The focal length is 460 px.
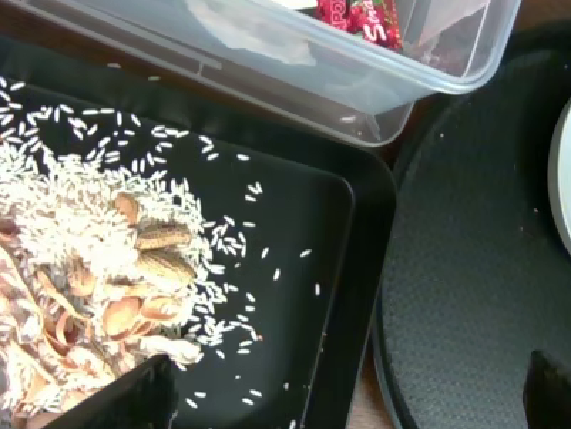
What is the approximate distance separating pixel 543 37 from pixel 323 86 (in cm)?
16.2

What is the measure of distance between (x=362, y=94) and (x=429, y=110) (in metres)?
0.063

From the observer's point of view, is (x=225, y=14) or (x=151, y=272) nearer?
(x=225, y=14)

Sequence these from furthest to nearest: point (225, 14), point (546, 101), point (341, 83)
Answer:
point (546, 101), point (341, 83), point (225, 14)

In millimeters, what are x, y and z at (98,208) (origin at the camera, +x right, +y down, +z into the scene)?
(-88, -3, 236)

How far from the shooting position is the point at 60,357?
0.740 feet

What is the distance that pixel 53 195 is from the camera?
235 mm

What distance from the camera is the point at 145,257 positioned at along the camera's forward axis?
235 millimetres

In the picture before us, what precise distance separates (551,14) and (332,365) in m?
0.279

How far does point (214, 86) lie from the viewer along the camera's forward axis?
0.247 meters

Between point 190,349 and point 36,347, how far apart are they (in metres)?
0.066

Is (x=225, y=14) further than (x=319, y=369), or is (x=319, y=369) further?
(x=319, y=369)

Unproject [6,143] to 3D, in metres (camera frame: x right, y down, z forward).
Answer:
(-0.127, -0.033, 0.234)

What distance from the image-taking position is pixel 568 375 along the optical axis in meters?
0.073

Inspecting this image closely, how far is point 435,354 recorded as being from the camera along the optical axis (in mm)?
273

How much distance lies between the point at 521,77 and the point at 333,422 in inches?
9.56

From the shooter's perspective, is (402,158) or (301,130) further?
(402,158)

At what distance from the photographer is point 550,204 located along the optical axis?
29.0 cm

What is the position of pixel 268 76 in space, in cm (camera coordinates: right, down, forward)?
(-0.8, -7.2, 24.5)

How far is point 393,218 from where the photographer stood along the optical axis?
23.2 centimetres

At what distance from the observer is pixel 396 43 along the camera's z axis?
0.261 metres

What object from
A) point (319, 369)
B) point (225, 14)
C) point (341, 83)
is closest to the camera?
point (225, 14)

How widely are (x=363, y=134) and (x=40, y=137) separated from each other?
0.527ft
